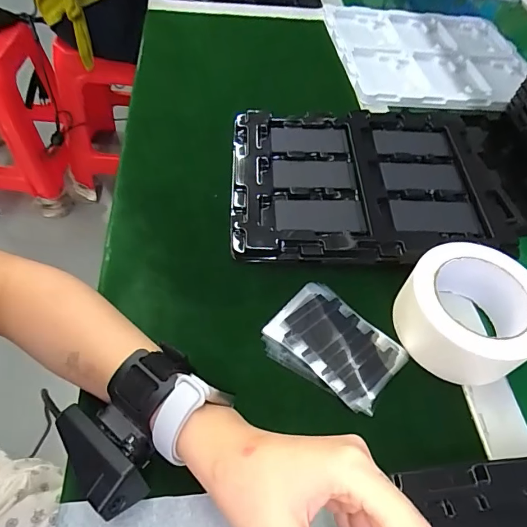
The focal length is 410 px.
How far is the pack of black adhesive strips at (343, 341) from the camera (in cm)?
35.6
